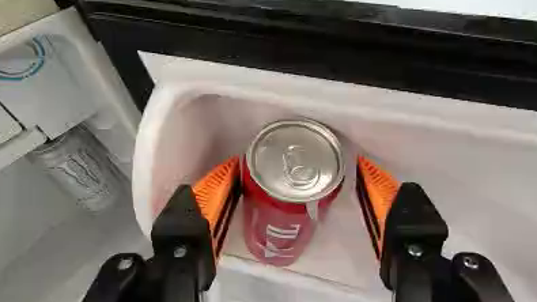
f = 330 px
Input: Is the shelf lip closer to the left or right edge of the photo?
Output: left
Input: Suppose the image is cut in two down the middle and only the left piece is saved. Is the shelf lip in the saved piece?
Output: yes
